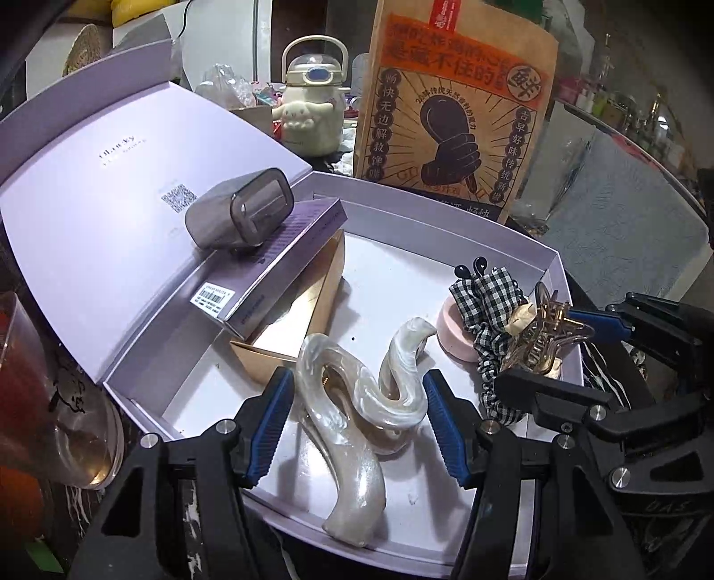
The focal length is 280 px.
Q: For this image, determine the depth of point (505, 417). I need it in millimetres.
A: about 119 millimetres
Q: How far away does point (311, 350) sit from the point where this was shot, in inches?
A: about 4.5 inches
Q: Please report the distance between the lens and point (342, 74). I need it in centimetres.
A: about 29.0 centimetres
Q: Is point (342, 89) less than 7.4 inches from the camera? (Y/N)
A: N
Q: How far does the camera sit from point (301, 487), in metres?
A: about 0.116 metres
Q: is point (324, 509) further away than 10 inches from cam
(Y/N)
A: N
